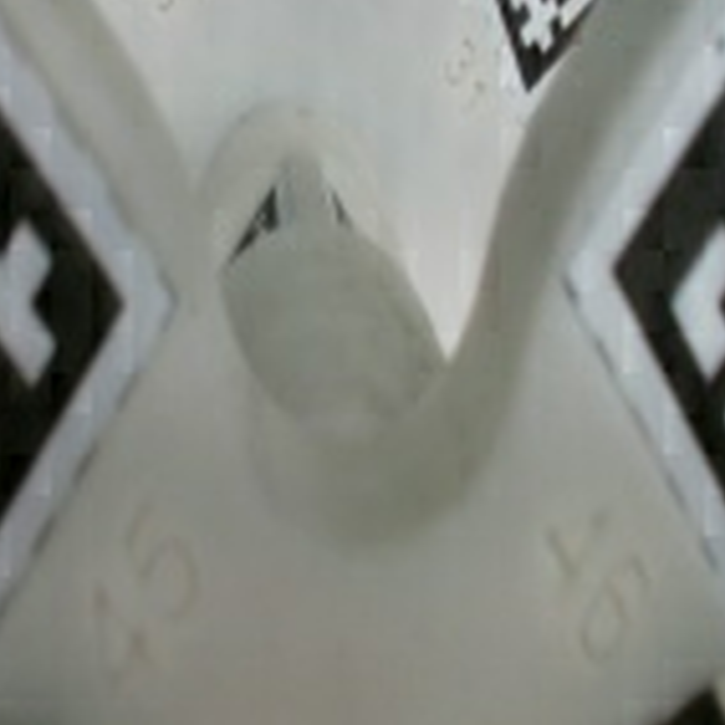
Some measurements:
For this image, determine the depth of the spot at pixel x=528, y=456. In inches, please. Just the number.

2.3

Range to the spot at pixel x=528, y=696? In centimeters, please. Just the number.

6.3

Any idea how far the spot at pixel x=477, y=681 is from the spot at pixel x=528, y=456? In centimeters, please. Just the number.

1.1

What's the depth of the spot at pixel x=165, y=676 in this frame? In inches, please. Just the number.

2.3

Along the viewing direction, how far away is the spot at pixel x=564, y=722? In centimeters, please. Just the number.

6.4

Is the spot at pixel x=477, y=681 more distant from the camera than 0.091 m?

nope

